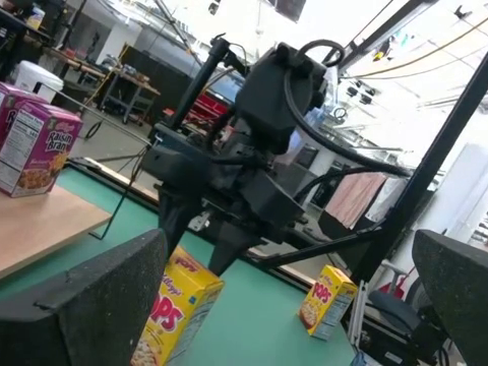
TCP to the pink Raisin Bran box @ (46, 127) along tool axis:
0.320 meters
the pink Raisin Bran box @ (46, 127) side-to-side offset:
0.288 meters to the left
